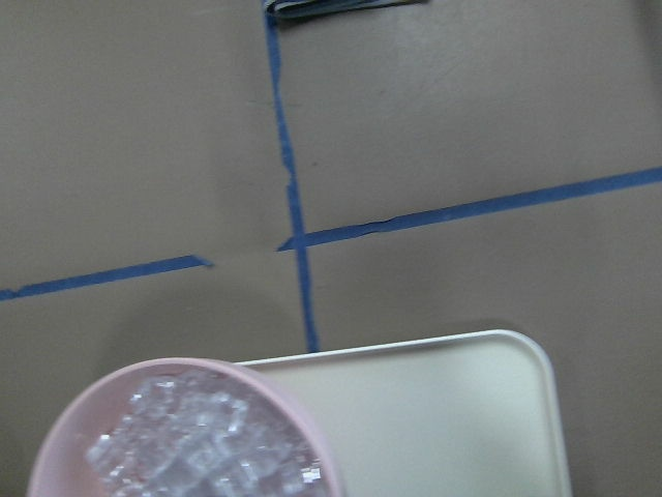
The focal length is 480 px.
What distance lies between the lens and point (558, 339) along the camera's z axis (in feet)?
1.13

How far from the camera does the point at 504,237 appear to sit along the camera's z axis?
354 millimetres

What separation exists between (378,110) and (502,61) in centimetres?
9.9

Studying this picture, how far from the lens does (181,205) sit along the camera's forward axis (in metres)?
0.39

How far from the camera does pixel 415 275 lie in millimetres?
362

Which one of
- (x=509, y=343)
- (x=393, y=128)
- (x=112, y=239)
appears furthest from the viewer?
(x=112, y=239)

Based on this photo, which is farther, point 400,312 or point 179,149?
point 179,149

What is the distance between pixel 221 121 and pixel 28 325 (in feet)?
0.78

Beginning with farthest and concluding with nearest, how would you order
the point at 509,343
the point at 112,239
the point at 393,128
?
the point at 112,239
the point at 393,128
the point at 509,343

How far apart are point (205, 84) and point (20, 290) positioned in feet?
0.77

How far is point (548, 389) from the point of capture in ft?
1.11

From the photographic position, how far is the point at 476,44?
36.5 centimetres

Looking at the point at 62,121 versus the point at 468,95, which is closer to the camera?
the point at 468,95

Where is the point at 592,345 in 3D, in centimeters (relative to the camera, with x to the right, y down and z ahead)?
(18.4, 7.0, 33.9)

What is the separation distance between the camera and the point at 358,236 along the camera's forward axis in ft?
1.21

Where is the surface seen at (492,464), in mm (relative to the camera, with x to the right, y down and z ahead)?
(115, 155, 342)

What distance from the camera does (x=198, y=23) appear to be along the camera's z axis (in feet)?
1.30

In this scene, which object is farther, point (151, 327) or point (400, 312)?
point (151, 327)

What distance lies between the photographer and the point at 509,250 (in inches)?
13.91

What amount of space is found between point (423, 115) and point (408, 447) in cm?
24.9

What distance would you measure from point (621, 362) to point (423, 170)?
0.20 m

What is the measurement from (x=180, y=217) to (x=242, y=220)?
52 mm

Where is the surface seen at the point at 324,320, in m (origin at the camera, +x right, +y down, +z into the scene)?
(-0.006, 0.057, 0.369)
